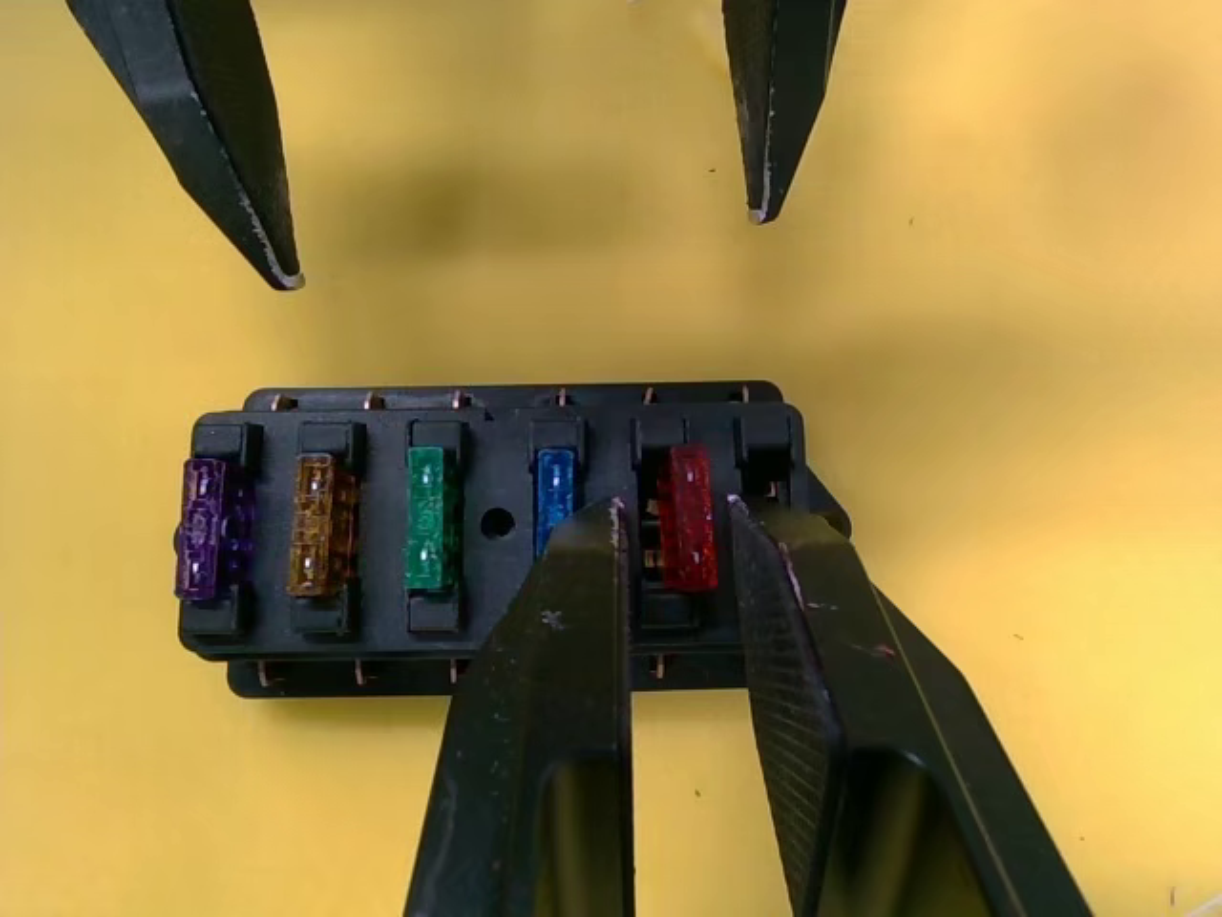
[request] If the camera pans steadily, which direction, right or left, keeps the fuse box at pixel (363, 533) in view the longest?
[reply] left
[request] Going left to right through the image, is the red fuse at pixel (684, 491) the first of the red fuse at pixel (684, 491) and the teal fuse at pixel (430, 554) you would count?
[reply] no
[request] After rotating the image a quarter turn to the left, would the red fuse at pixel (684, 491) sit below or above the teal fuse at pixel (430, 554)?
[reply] above
